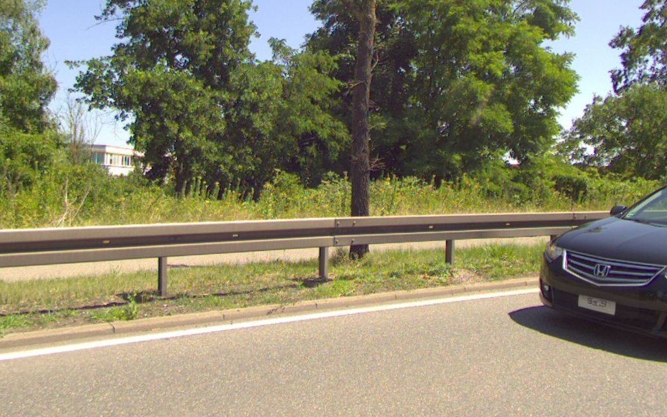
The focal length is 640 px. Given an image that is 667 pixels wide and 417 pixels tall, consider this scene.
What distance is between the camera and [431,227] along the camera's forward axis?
795 centimetres

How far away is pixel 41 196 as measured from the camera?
1136 centimetres

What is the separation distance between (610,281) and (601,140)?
2843cm

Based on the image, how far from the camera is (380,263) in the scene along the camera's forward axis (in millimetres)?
8196

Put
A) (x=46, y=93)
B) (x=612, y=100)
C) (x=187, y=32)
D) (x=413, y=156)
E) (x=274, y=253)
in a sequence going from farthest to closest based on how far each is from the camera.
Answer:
(x=612, y=100), (x=46, y=93), (x=413, y=156), (x=187, y=32), (x=274, y=253)

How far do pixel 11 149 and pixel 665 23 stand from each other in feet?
140

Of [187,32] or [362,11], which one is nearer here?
[362,11]

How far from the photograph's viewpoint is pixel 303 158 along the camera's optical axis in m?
23.8

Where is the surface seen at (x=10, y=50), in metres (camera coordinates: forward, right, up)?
(20.87, -11.33, 5.29)

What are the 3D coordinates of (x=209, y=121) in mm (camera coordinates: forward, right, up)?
(19585, -3917, 2608)

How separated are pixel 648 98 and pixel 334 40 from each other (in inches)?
600

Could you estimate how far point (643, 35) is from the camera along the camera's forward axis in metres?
40.3

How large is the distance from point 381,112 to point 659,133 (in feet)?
49.2

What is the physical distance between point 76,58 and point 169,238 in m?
14.3

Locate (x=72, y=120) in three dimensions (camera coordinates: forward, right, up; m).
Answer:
(37.09, -15.90, 5.13)

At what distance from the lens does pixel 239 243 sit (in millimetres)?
6306

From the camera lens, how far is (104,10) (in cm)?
2289

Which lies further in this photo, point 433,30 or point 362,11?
point 433,30

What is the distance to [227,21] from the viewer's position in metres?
20.4

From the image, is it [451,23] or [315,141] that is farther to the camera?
[315,141]

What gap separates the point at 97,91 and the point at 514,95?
1568 cm

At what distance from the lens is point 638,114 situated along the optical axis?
102 ft

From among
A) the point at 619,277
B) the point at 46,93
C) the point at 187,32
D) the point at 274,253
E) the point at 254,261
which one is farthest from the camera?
the point at 46,93
